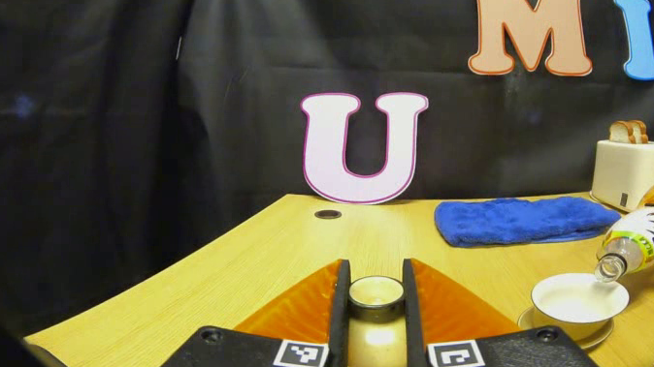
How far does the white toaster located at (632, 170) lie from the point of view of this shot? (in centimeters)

about 37.6 cm

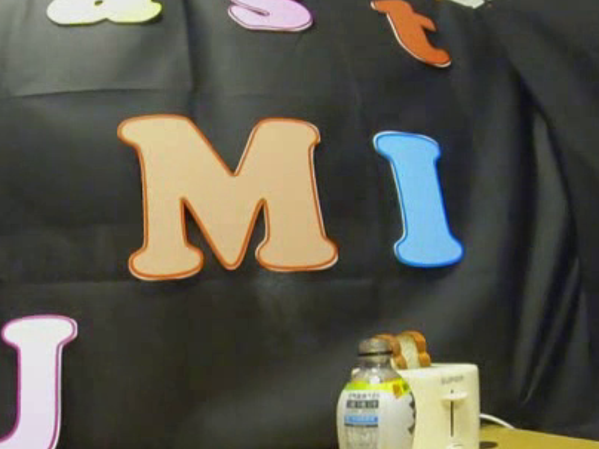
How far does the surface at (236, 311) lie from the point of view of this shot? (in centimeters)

about 73.4 cm

